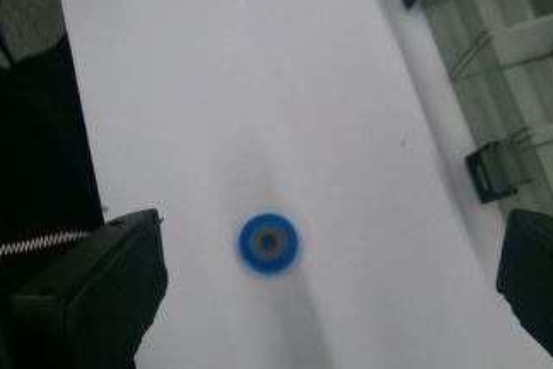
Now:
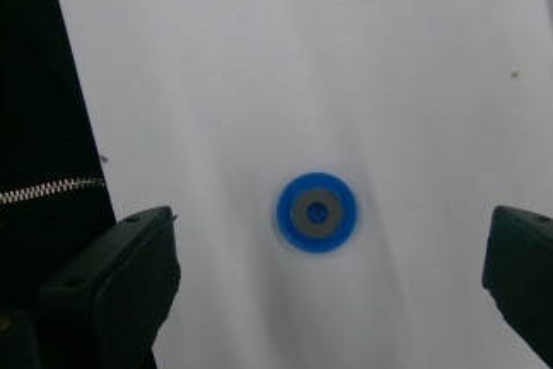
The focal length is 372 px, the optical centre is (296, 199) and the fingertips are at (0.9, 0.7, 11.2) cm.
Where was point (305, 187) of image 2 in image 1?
[259, 224]
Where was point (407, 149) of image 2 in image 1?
[332, 196]
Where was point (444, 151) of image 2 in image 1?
[359, 197]
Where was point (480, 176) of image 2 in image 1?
[386, 215]
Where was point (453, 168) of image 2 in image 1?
[366, 209]
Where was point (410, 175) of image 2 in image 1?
[336, 214]
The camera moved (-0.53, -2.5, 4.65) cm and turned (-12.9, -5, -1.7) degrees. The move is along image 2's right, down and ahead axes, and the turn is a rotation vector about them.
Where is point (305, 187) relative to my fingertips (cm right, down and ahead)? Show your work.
Match in image 1: (259, 224)
Lens distortion: small
Corrected for the turn = (259, 224) rotated by (12.9, 5, 1.7) degrees = (292, 139)
Shift in y = 139 - 187 = -48 px
Pixels from centre = 139 - 199 = -60 px
Depth = (focal length × move down - pixels from centre × move ahead) / shift = (372 × (-2.5) - (-60) × 4.65) / (-48) = (-930 - (-279)) / (-48) = -651 / (-48) = 13.6 cm
Right of the camera = (x - centre x) × depth / focal length = (305 - 296) × 13.6 / 372 = 0.3 cm
Down from the camera = (y - centre y) × depth / focal length = (187 - 199) × 13.6 / 372 = -0.4 cm
Offset = (right, down, depth) - fingertips = (0.3, -0.4, 13.6) - (0.9, 0.7, 11.2) = (-0.6, -1.1, 2.4) cm
Would closing now pinch that exact spot? no
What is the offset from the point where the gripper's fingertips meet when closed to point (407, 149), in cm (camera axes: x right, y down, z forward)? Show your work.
Match in image 1: (332, 196)
Lens distortion: small
Corrected for the turn = (332, 196) rotated by (12.9, 5, 1.7) degrees = (368, 112)
Shift in x = 368 - 407 = -39 px
Pixels from centre = 368 - 296 = 72 px
Depth = (focal length × move right - pixels from centre × move ahead) / shift = (372 × (-0.53) - 72 × 4.65) / (-39) = (-197.16 - 334.8) / (-39) = -531.96 / (-39) = 13.6 cm
Right of the camera = (x - centre x) × depth / focal length = (407 - 296) × 13.6 / 372 = 4.1 cm
Down from the camera = (y - centre y) × depth / focal length = (149 - 199) × 13.6 / 372 = -1.8 cm
Offset = (right, down, depth) - fingertips = (4.1, -1.8, 13.6) - (0.9, 0.7, 11.2) = (3.2, -2.5, 2.4) cm
Would closing now pinch that exact spot? no
